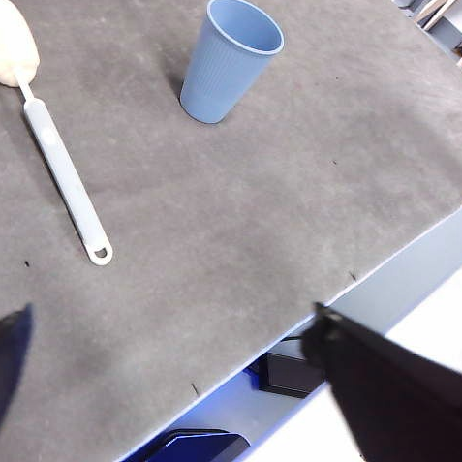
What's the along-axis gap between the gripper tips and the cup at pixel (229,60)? Measured along the approach axis, the fingertips are short of the cup at pixel (229,60) by 0.338 m.
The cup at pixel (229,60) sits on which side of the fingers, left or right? To line up with the cup at pixel (229,60), the gripper must shift right.
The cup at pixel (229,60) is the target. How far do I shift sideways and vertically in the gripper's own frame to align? The in-plane displacement from the gripper axis to the cup at pixel (229,60) amounts to 0.054 m to the right and 0.076 m up.
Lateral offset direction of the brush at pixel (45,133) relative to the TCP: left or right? The brush at pixel (45,133) is positioned to the gripper's left.
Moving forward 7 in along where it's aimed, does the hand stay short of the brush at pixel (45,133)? Yep.
